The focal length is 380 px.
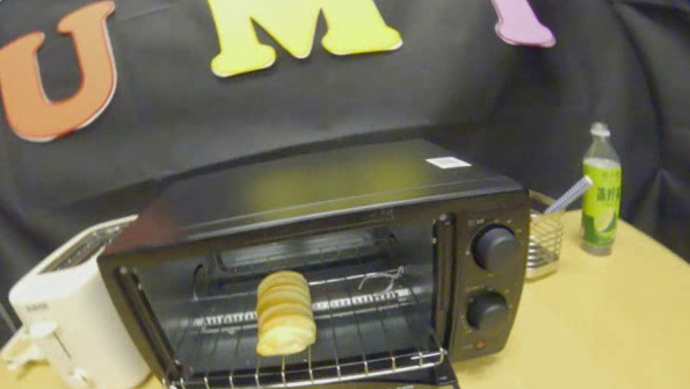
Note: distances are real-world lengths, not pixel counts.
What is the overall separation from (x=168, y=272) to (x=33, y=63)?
26.23 inches

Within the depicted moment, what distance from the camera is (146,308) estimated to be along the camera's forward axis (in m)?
0.249

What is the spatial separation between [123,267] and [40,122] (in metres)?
0.589

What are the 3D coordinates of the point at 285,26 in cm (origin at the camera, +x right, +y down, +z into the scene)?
(-8.3, -35.8, 62.9)

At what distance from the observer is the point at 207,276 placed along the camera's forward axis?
0.412 meters

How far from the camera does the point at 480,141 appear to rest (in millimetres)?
685

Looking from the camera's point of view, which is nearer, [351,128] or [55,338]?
[55,338]

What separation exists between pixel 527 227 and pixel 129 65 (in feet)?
2.238

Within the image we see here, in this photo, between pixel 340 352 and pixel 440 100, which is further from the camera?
pixel 440 100

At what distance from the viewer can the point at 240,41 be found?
0.621 m

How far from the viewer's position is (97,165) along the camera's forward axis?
0.594m

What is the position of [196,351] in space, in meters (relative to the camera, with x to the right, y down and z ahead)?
(-0.137, 0.167, 0.308)

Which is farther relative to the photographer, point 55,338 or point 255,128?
point 255,128

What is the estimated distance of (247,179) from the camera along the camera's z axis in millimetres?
380

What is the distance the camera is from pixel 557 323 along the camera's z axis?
341 mm

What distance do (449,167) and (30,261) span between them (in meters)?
0.817

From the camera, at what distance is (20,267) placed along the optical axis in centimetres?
59.1
